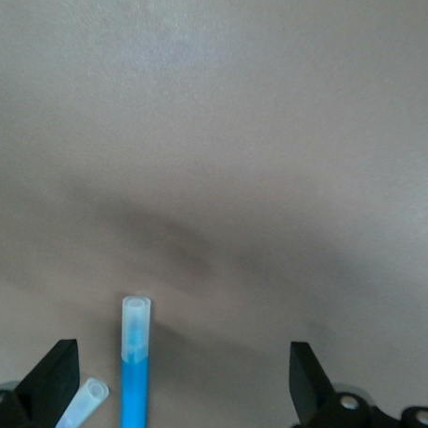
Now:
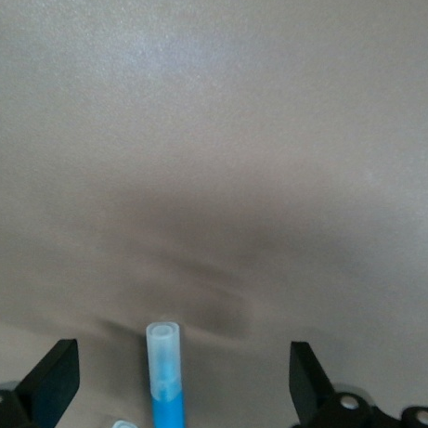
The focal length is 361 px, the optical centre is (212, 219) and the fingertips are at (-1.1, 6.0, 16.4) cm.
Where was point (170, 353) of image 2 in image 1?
[140, 322]
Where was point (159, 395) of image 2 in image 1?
[128, 357]
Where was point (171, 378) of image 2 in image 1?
[139, 343]
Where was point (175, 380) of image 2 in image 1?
[143, 346]
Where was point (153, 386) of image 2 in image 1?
[123, 349]
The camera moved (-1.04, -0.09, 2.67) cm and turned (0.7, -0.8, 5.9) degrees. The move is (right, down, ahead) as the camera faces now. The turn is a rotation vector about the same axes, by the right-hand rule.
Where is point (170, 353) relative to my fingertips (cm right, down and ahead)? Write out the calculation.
In image 1: (140, 322)
Lens distortion: small
Without the rotation = (140, 322) rotated by (-0.7, 0.8, -5.9) degrees = (156, 333)
Parallax in y = 333 - 353 = -20 px
Pixels from centre = 333 - 219 = 114 px
Depth = (focal length · move down - pixels from centre · move ahead) / parallax = (361 · (-0.09) - 114 · 2.67) / (-20) = (-32.49 - 304.38) / (-20) = -336.87 / (-20) = 16.8 cm
Right of the camera = (x - centre x) · depth / focal length = (170 - 212) · 16.8 / 361 = -2.0 cm
Down from the camera = (y - centre y) · depth / focal length = (353 - 219) · 16.8 / 361 = 6.2 cm
Offset = (right, down, depth) - fingertips = (-2.0, 6.2, 16.8) - (-1.1, 6.0, 16.4) = (-0.9, 0.2, 0.4) cm
Between the fingers? yes
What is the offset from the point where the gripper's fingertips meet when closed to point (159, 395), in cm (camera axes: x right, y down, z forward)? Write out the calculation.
In image 1: (128, 357)
Lens distortion: small
Without the rotation = (128, 357) rotated by (-0.7, 0.8, -5.9) degrees = (148, 369)
Parallax in y = 369 - 395 = -26 px
Pixels from centre = 369 - 219 = 150 px
Depth = (focal length · move down - pixels from centre · move ahead) / parallax = (361 · (-0.09) - 150 · 2.67) / (-26) = (-32.49 - 400.5) / (-26) = -432.99 / (-26) = 16.7 cm
Right of the camera = (x - centre x) · depth / focal length = (159 - 212) · 16.7 / 361 = -2.5 cm
Down from the camera = (y - centre y) · depth / focal length = (395 - 219) · 16.7 / 361 = 8.1 cm
Offset = (right, down, depth) - fingertips = (-2.5, 8.1, 16.7) - (-1.1, 6.0, 16.4) = (-1.4, 2.1, 0.3) cm
Between the fingers? no
